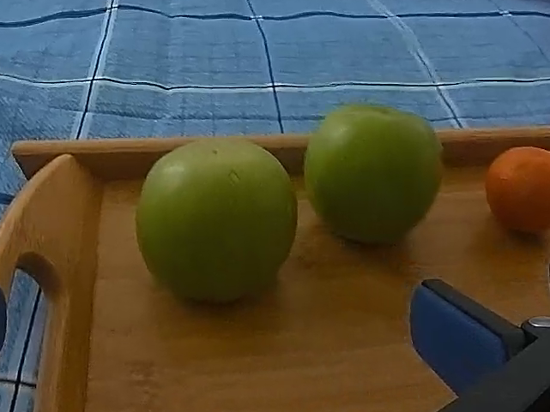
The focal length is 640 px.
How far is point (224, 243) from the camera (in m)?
0.217
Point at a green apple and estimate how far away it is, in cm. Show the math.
Position in the image: (217, 202)
Endpoints: (216, 139), (216, 301)
Size in pixels = 301 − 139 = 162 px
Real size ≈ 5.9 cm
Distance from the camera = focal length × real size ÷ size in pixels = 640 × 5.9 ÷ 162 = 23.3 cm
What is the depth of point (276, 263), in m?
0.229
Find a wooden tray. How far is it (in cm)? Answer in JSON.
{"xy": [312, 368], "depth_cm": 21.0}
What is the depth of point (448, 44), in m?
0.445
